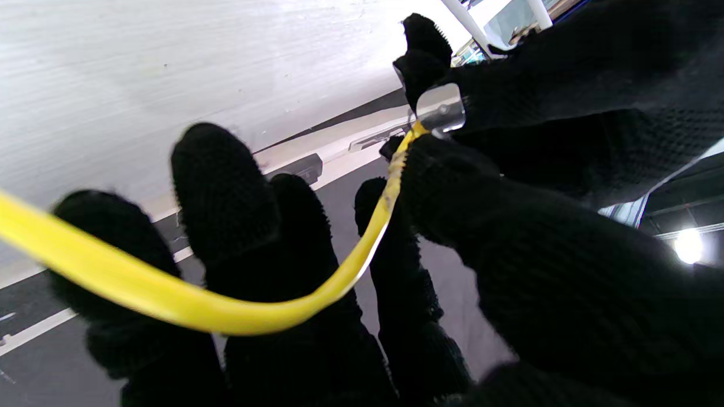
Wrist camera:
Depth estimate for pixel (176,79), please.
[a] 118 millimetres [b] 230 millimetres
[b]

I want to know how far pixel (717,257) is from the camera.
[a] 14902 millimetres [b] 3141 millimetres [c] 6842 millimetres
[b]

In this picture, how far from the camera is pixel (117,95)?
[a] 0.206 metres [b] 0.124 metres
[a]

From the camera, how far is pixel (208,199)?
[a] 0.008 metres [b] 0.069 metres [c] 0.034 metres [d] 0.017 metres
[b]

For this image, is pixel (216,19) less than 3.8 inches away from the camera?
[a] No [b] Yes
[a]

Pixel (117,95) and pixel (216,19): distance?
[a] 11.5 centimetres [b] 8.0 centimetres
[b]

